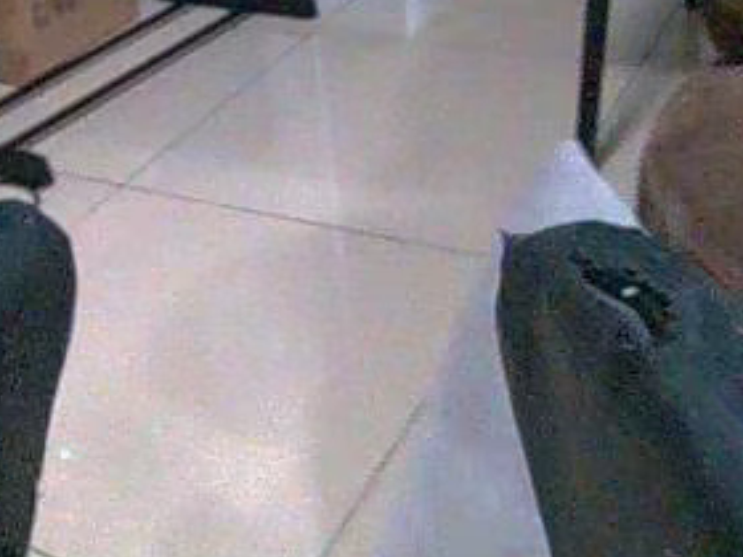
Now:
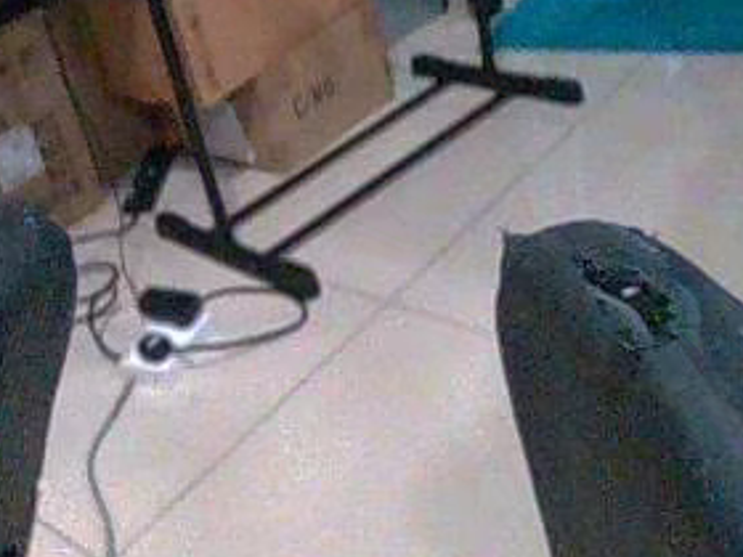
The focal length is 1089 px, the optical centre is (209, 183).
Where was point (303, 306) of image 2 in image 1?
[36, 194]
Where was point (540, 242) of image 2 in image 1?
on the gripper
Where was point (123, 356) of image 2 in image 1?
out of view
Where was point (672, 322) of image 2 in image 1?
on the gripper
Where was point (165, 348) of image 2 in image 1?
out of view
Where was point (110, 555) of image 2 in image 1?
out of view
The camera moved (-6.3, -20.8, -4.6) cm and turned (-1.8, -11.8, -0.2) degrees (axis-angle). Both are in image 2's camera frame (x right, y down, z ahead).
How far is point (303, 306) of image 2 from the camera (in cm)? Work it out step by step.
In image 1: (36, 194)
Lens distortion: small
Corrected for the turn = (36, 194) rotated by (1.8, 11.8, 0.2) degrees = (262, 160)
Disparity in y = 160 - 306 = -146 px
Pixels from centre = 160 - 183 = -23 px
Depth = (focal length · move down - pixels from centre · move ahead) / disparity = (1089 · (-20.8) - (-23) · (-4.6)) / (-146) = (-22651.2 - 105.8) / (-146) = -22757 / (-146) = 155.9 cm
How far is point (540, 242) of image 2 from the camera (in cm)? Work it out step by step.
In image 1: it moves with the camera, so can't triangulate
Depth by eye ≈ 9.6 cm
